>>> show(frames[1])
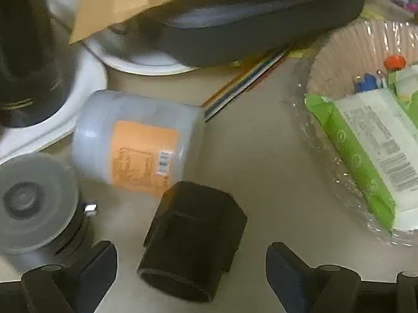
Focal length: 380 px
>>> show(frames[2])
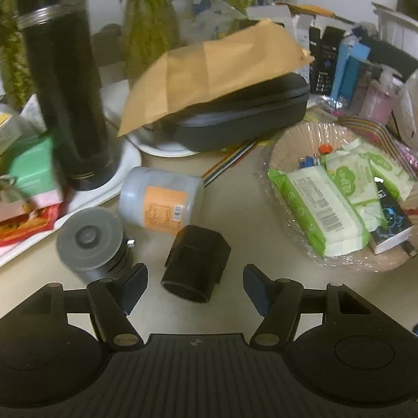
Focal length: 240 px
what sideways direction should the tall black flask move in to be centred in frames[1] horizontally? Right.
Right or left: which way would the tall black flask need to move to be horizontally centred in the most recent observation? Right.
